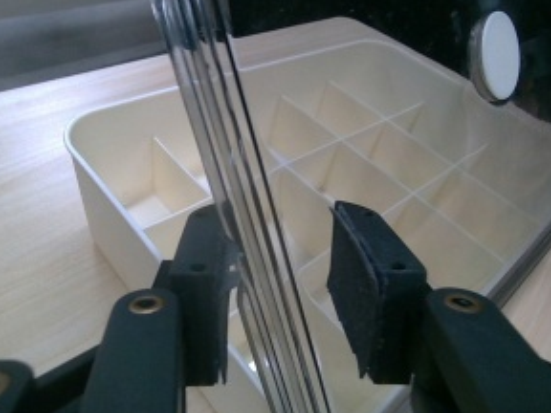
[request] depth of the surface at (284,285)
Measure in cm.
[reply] 8.8 centimetres.
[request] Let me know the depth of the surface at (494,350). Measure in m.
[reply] 0.061 metres.
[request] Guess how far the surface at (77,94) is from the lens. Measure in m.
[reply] 0.348 metres.
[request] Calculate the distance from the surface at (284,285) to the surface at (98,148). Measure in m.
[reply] 0.182 metres.
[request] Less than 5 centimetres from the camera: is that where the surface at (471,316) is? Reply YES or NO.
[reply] NO.
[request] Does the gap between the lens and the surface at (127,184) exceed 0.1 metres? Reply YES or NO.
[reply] YES.
